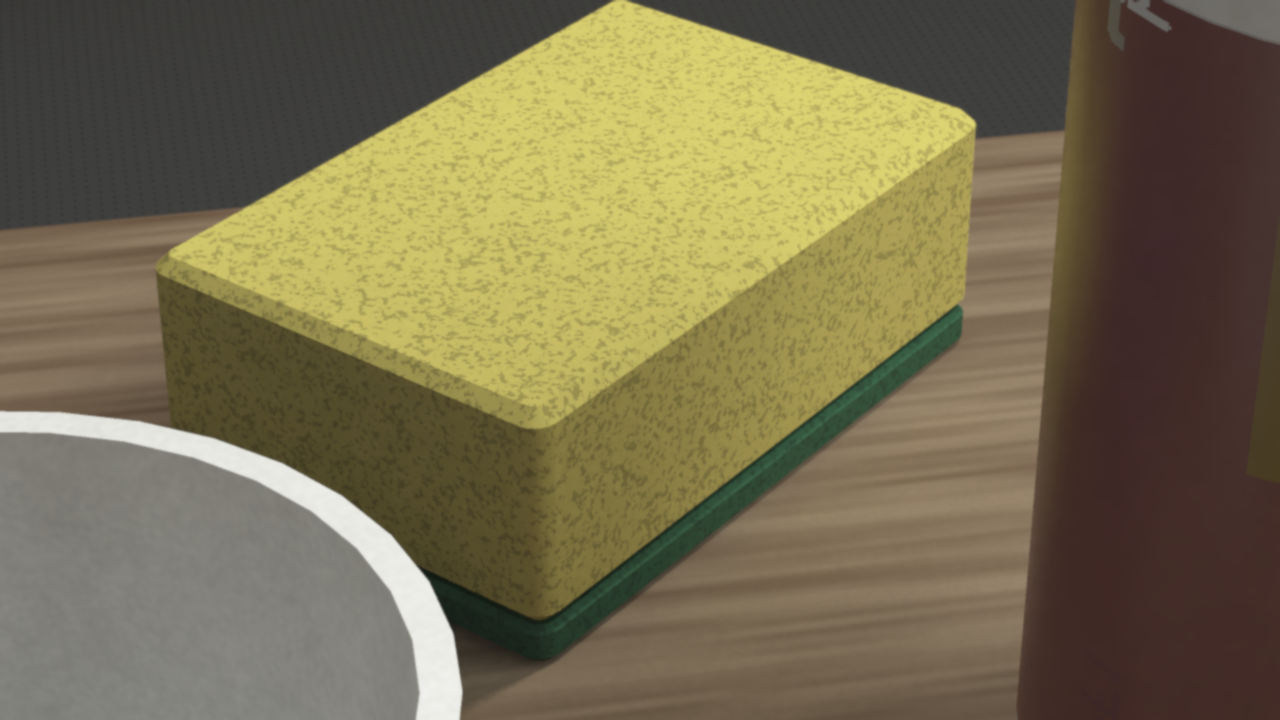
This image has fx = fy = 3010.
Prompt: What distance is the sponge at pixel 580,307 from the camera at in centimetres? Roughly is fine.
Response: Roughly 40 cm.

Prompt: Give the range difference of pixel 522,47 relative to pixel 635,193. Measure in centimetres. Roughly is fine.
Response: Roughly 170 cm.

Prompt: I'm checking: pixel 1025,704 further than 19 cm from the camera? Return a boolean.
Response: True

